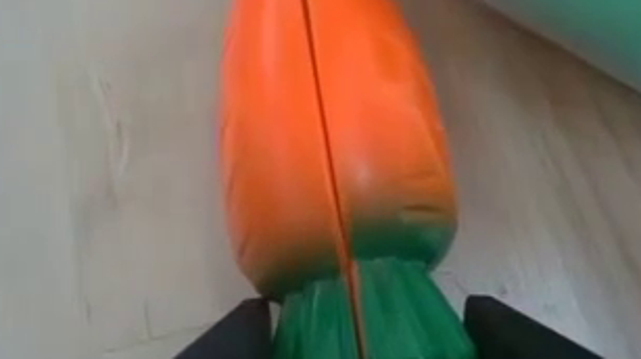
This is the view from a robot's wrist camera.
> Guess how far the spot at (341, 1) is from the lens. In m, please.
0.106 m
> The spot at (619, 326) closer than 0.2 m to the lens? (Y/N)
Y
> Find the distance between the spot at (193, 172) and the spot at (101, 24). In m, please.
0.043 m
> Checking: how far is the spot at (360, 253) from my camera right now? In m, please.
0.096 m
